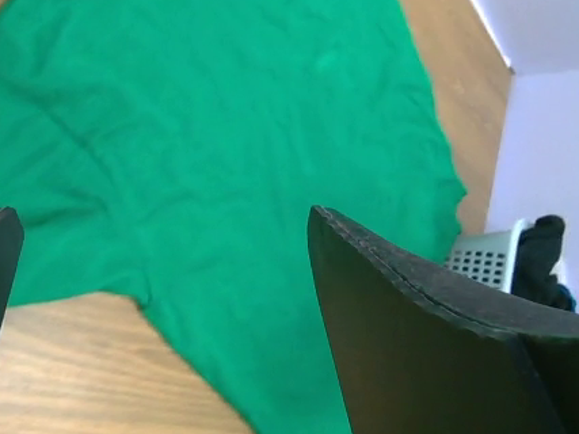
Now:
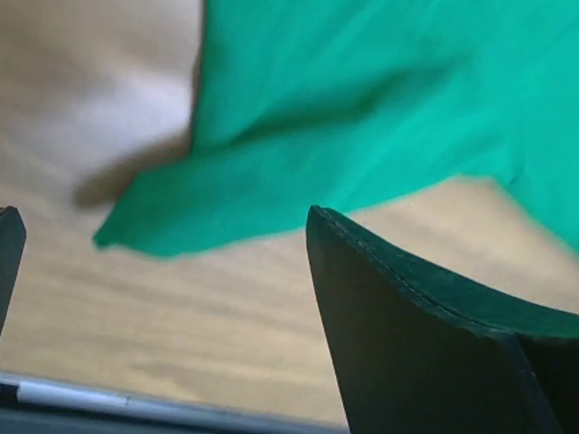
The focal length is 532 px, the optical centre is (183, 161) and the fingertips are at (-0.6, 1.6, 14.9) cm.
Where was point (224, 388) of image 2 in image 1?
out of view
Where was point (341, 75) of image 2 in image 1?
[24, 201]
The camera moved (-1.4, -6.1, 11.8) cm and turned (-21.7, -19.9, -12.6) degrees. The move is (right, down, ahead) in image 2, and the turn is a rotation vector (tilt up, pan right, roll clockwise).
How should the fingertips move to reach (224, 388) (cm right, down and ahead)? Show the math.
Same point in image 1: out of view, so can't triangulate
Estimated depth ≈ 26.9 cm
Right of the camera = (x − centre x) × depth / focal length = (224 − 183) × 26.9 / 532 = 2.1 cm
Down from the camera = (y − centre y) × depth / focal length = (388 − 161) × 26.9 / 532 = 11.5 cm
From the fingertips = (right, down, depth) − fingertips = (2.1, 11.5, 26.9) − (-0.6, 1.6, 14.9) = (2.7, 9.9, 12.0) cm
Between the fingers? no
